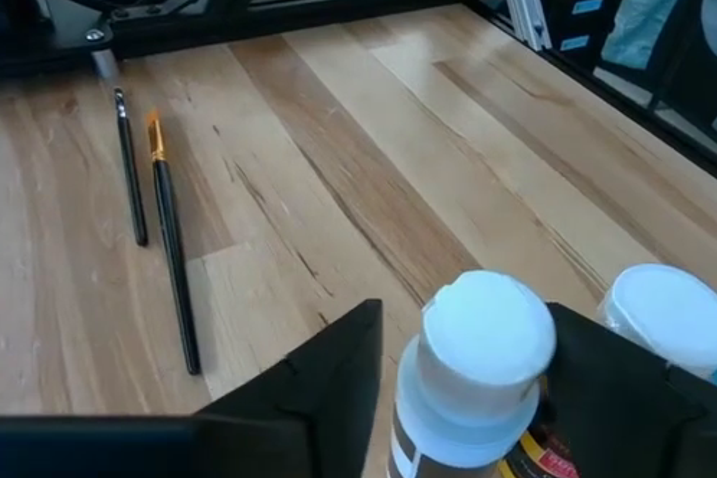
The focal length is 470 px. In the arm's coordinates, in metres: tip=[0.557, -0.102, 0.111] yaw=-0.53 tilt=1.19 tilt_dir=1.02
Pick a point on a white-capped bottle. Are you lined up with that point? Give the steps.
White-capped bottle: at (474, 376)
Going straight down, the gripper lands at: (466, 331)
Gap right in the image ~ -0.001 m
Gap up in the image ~ -0.022 m
Image right, in the arm's axes = (cos(yaw), sin(yaw)) = (cos(-0.53), sin(-0.53)) = (0.863, -0.506)
Image up, in the arm's axes = (-sin(yaw), cos(yaw)) = (0.506, 0.863)
Move = gap right * image right + gap up * image up = -0.001 * (0.863, -0.506) + (-0.022) * (0.506, 0.863) = (-0.012, -0.018) m
Goal = tip + move = (0.557, -0.102) + (-0.012, -0.018) = (0.545, -0.120) m
Distance to move = sqrt((-0.012)**2 + (-0.018)**2) = 0.022 m
Lined up (within 0.02 m)? 0.022 >= 0.02, so no
